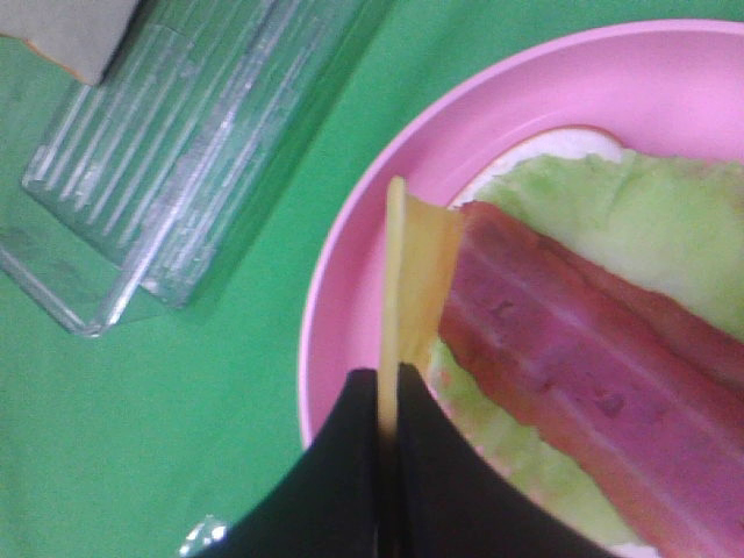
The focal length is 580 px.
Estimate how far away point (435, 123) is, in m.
0.201
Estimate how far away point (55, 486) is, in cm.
27.6
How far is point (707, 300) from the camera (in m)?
0.170
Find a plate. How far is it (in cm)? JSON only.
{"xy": [659, 84], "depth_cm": 19.0}
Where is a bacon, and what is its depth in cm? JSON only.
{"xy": [559, 351], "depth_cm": 17.8}
